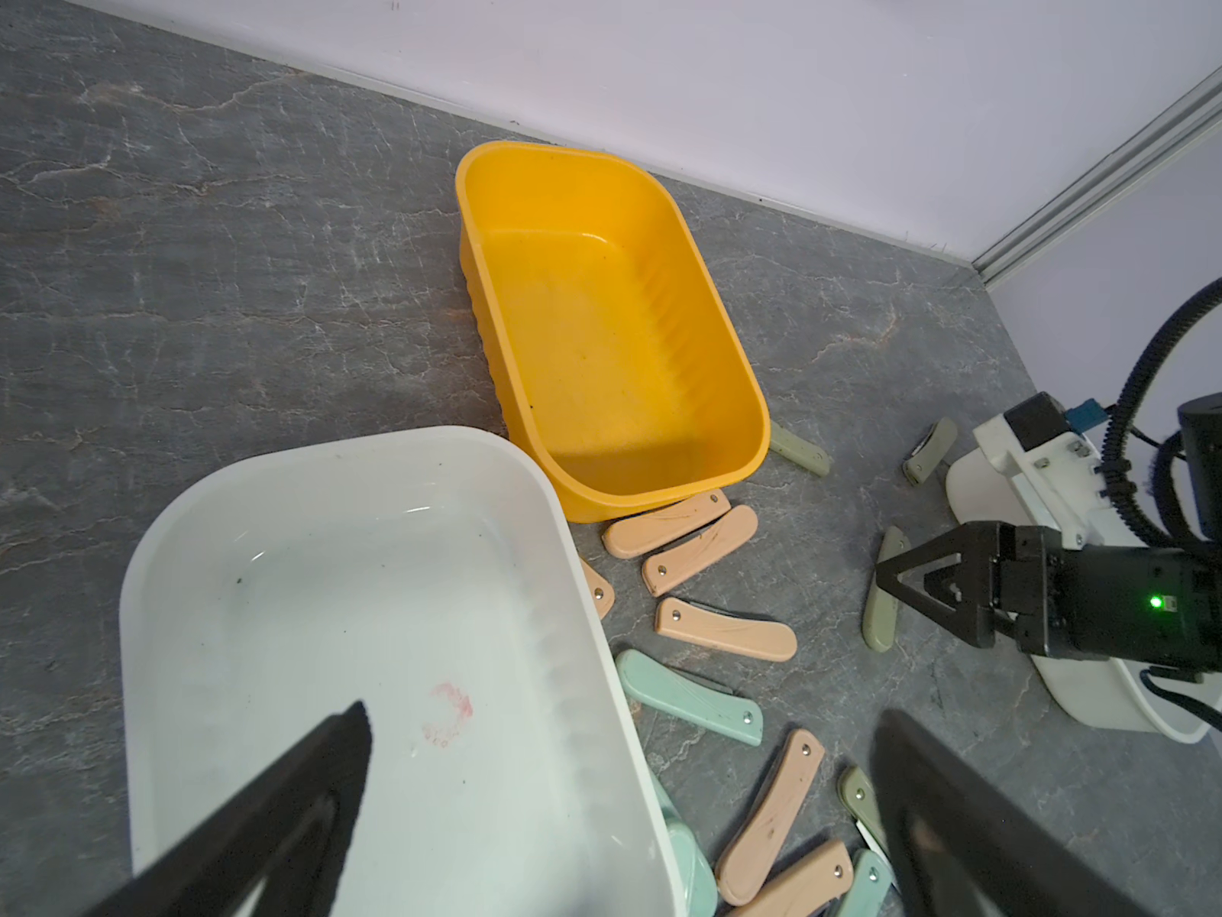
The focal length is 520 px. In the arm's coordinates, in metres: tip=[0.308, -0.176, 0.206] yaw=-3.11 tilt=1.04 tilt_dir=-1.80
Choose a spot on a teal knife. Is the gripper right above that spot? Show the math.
Teal knife: at (655, 685)
Where the gripper would land: (446, 756)
Error right in the picture: about 0.109 m
Error up in the picture: about 0.033 m
Picture right, in the arm's axes = (cos(yaw), sin(yaw)) = (cos(-3.11), sin(-3.11)) = (-1.000, -0.032)
Picture up, in the arm's axes = (-sin(yaw), cos(yaw)) = (0.032, -1.000)
Move = error right * picture right + error up * picture up = 0.109 * (-1.000, -0.032) + 0.033 * (0.032, -1.000) = (-0.108, -0.036) m
Goal = tip + move = (0.308, -0.176) + (-0.108, -0.036) = (0.200, -0.212) m
Distance to move = sqrt((-0.108)^2 + (-0.036)^2) = 0.114 m
Lined up (within 0.02 m)? 0.114 >= 0.02, so no
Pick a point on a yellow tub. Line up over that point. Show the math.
Yellow tub: at (635, 412)
Where the gripper would land: (446, 756)
Error right in the picture: about 0.101 m
Error up in the picture: about 0.202 m
Picture right, in the arm's axes = (cos(yaw), sin(yaw)) = (cos(-3.11), sin(-3.11)) = (-1.000, -0.032)
Picture up, in the arm's axes = (-sin(yaw), cos(yaw)) = (0.032, -1.000)
Move = error right * picture right + error up * picture up = 0.101 * (-1.000, -0.032) + 0.202 * (0.032, -1.000) = (-0.095, -0.205) m
Goal = tip + move = (0.308, -0.176) + (-0.095, -0.205) = (0.213, -0.381) m
Distance to move = sqrt((-0.095)^2 + (-0.205)^2) = 0.226 m
Lined up to begin with (within 0.02 m)? 0.226 >= 0.02, so no
